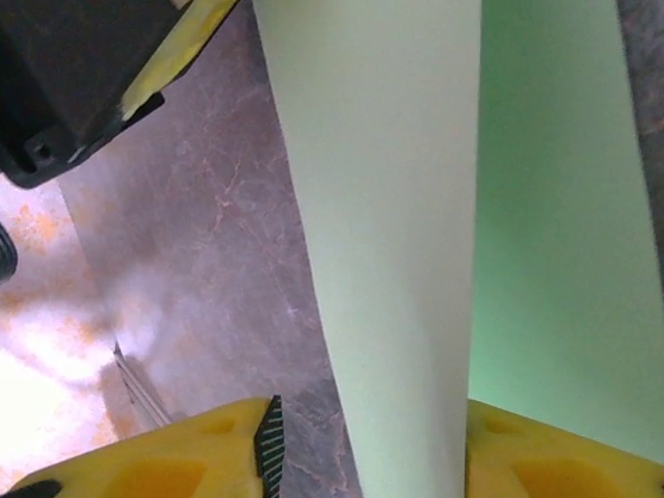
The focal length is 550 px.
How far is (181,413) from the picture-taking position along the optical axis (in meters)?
0.469

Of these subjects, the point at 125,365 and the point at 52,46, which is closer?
the point at 52,46

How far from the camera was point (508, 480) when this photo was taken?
0.067m

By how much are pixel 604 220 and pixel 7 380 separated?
731 millimetres

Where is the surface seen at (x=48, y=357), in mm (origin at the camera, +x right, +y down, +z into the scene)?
(-339, 129, 679)

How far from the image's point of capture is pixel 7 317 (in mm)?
646

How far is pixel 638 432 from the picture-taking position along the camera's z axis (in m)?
0.093

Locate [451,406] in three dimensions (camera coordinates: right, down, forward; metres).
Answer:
(0.019, 0.025, 0.087)

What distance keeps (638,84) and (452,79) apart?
32mm

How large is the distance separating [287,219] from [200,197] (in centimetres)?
7.3

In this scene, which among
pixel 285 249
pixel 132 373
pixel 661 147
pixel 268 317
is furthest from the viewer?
pixel 132 373

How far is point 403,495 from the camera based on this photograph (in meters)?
0.166

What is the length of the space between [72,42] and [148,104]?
1.39 inches

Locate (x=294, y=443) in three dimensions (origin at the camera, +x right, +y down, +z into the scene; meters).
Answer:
(-0.017, 0.088, 0.253)

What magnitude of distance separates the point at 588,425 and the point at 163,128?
20.2 centimetres

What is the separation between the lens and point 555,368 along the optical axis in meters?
0.104

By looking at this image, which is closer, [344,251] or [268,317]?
[344,251]

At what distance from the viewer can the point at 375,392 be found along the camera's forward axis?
0.161m

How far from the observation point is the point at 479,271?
0.111m

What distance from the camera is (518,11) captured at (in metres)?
0.081

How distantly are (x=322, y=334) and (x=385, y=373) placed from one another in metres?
0.037

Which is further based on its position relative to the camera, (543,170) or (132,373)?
(132,373)

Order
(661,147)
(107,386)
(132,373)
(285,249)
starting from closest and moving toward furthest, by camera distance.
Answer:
(661,147), (285,249), (132,373), (107,386)
